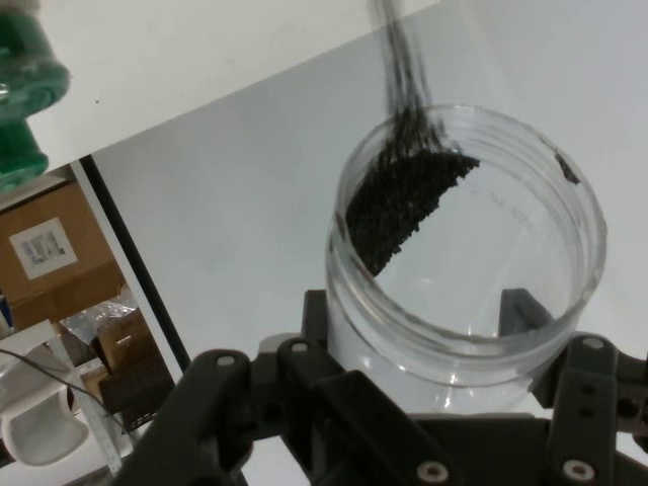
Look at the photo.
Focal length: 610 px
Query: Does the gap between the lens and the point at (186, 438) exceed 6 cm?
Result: Yes
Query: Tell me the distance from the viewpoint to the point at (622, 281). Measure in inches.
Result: 39.0
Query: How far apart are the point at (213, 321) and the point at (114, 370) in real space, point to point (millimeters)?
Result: 831
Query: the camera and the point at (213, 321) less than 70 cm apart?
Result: No
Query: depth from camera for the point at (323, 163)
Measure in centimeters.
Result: 106.0
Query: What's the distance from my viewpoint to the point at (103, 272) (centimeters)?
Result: 122.1
